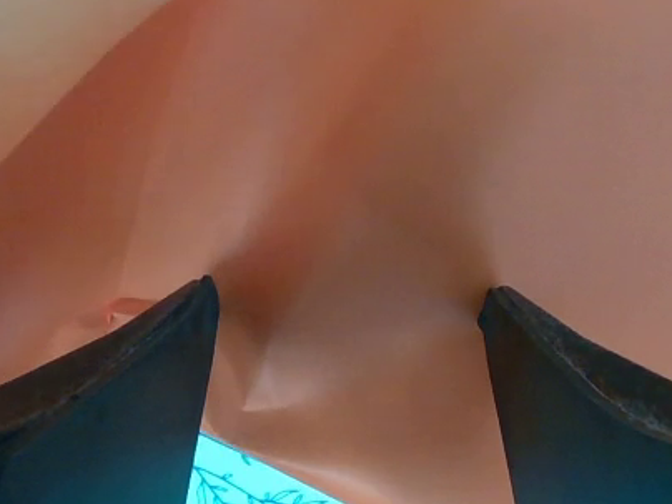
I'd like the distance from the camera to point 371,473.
0.170 m
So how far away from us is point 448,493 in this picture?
0.170 m
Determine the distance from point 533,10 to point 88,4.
0.094 m
